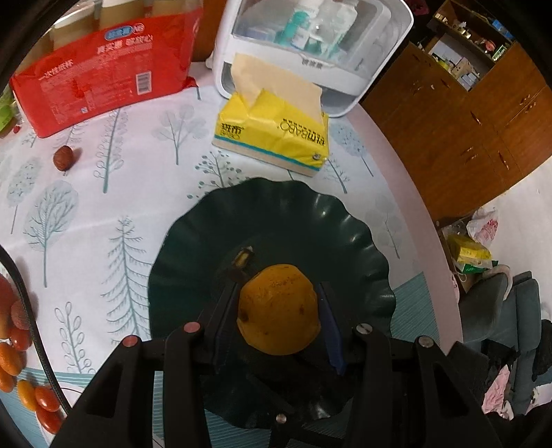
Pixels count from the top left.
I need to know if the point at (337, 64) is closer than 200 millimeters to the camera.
No.

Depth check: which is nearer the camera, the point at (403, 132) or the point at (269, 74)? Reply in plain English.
Weighing the point at (403, 132) against the point at (269, 74) for camera distance, the nearer is the point at (269, 74).

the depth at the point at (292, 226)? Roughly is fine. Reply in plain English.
From the viewpoint of this photo, the point at (292, 226) is 222 millimeters away.

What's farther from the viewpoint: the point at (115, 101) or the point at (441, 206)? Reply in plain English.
Looking at the point at (115, 101) and the point at (441, 206), the one further back is the point at (441, 206).

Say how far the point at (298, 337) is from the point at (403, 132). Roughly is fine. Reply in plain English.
Going straight from the point at (298, 337) to the point at (403, 132) covers 1906 millimeters.

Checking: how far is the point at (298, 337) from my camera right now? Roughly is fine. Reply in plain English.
From the viewpoint of this photo, the point at (298, 337) is 100 millimeters away.

